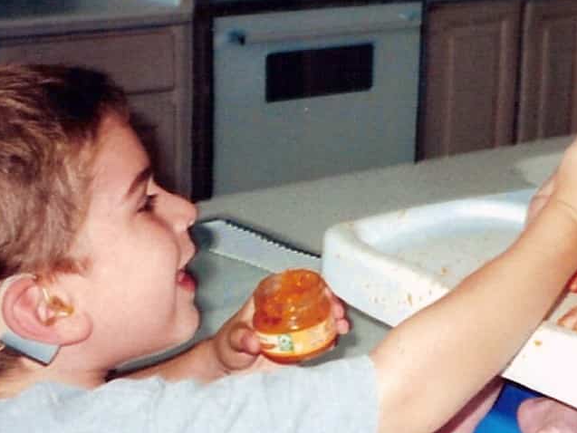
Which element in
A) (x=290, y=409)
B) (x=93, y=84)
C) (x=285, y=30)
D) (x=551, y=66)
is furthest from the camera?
(x=551, y=66)

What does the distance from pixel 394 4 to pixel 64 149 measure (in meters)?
2.74

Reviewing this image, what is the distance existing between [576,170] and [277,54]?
8.40 feet

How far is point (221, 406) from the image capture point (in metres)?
0.75

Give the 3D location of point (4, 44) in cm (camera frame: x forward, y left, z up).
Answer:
(288, 61, 37)

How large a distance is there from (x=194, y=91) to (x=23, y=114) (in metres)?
2.41

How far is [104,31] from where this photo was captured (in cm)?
303

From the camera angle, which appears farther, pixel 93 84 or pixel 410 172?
pixel 410 172

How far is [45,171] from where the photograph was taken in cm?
82

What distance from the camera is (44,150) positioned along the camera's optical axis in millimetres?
824

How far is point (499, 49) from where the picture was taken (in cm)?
378

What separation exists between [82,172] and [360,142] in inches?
110

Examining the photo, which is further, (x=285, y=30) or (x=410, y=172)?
(x=285, y=30)

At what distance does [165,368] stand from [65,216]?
279mm

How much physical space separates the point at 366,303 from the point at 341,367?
0.19m

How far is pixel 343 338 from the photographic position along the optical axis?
3.89ft

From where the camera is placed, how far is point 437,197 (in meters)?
1.52

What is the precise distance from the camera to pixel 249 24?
10.7 feet

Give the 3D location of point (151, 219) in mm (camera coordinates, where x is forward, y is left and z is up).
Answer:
(870, 90, -2)

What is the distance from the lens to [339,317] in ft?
3.16

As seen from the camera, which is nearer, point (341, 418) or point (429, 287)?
point (341, 418)

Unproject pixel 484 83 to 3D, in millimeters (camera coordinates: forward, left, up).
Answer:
(3814, -572, 389)

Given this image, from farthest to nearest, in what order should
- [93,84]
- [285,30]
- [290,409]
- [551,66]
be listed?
[551,66] → [285,30] → [93,84] → [290,409]
